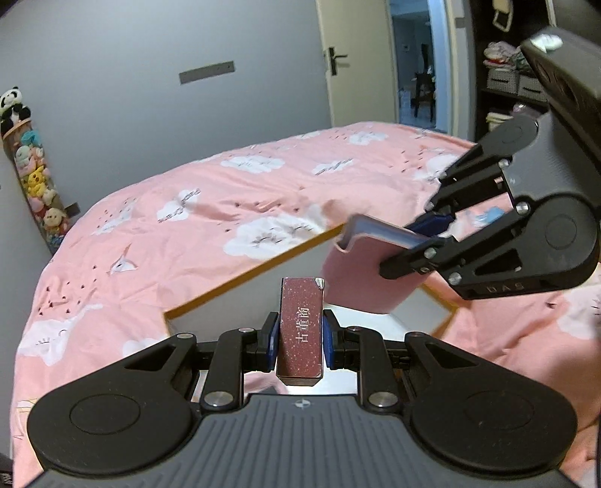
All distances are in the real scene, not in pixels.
Question: Estimate the distance that separates the point at [213, 317] and the point at [534, 278]. Round it.
Answer: About 37 centimeters.

Question: In this picture, how far from the camera is the point at [534, 278]? Round it.
Answer: About 10 centimeters.

Question: From the camera, how far is the point at [446, 318]? Round it.
Answer: About 28 centimeters.

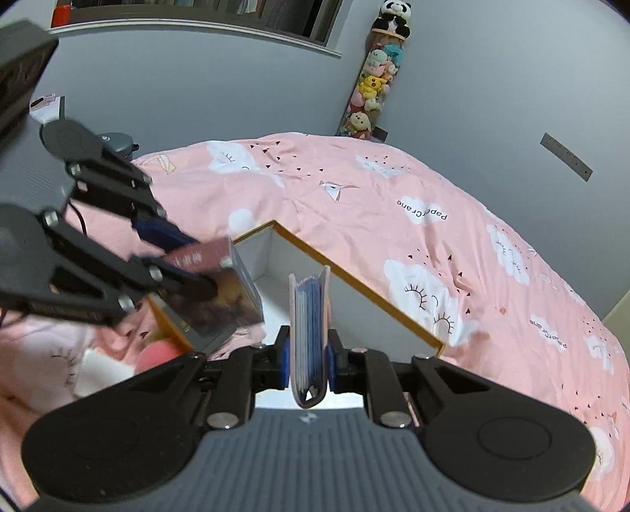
Question: Estimate the distance that separates the point at [360, 80] and the point at [405, 101]. Round it.
Answer: About 38 centimeters.

Question: In this picture, how far from the camera is the point at [360, 80]? Round it.
Answer: About 194 centimeters.

Question: From the camera, how far is the point at [518, 94]? Round it.
Answer: About 137 centimeters.

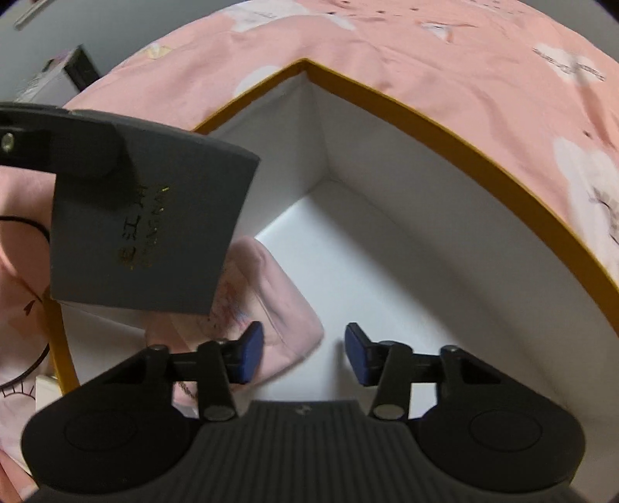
Question: Estimate the distance that separates the point at [159, 189] and the point at [287, 93]. Round it.
Answer: About 12 centimeters.

Question: In this picture, how far from the camera is the point at [159, 189]? Round it.
Answer: About 8 centimeters.

Question: From the camera, how far is the point at [431, 152]? Round it.
Answer: About 13 centimeters.

